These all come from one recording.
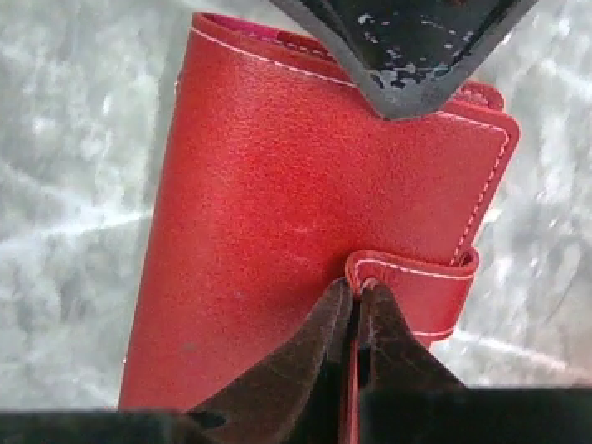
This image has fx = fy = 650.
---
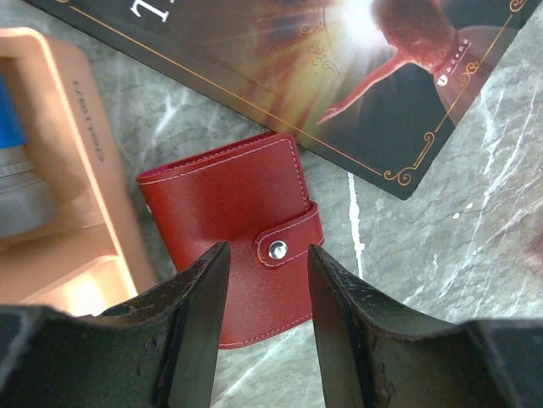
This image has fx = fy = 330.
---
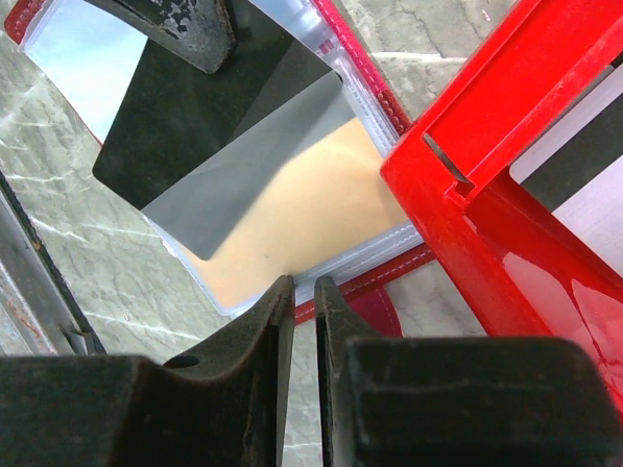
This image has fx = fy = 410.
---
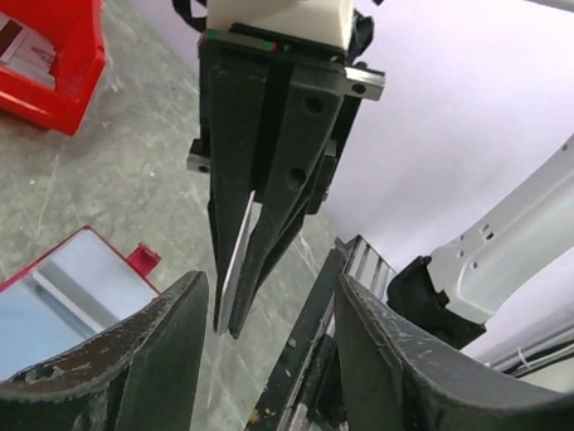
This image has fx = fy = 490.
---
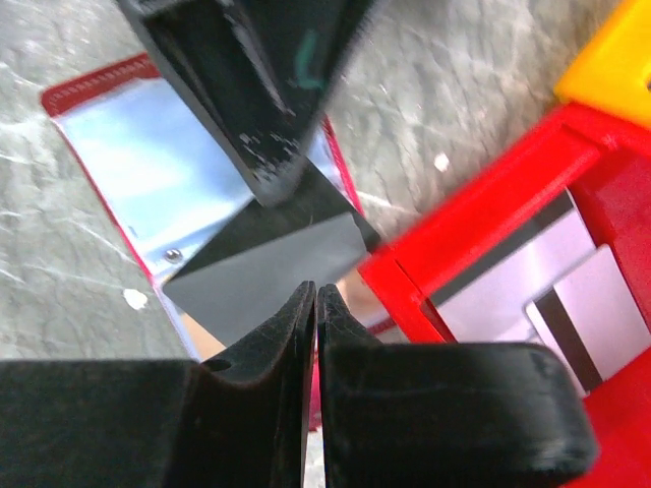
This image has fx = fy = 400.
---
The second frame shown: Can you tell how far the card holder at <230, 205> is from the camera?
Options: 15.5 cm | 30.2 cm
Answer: 15.5 cm
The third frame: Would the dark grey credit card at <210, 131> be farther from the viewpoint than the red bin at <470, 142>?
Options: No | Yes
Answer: Yes
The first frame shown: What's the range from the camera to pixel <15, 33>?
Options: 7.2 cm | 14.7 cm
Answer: 14.7 cm
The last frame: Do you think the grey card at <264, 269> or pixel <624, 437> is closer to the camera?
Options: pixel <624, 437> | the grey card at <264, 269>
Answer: the grey card at <264, 269>
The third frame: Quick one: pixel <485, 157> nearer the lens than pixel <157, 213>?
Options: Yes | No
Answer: Yes
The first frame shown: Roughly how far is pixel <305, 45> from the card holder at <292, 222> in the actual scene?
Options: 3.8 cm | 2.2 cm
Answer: 3.8 cm
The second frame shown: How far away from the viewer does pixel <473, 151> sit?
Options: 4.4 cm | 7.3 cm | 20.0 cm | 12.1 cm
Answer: 20.0 cm
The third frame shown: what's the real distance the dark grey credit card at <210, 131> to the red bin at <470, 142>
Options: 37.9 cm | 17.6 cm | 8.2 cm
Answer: 8.2 cm
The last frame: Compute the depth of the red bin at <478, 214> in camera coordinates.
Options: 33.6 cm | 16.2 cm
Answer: 16.2 cm
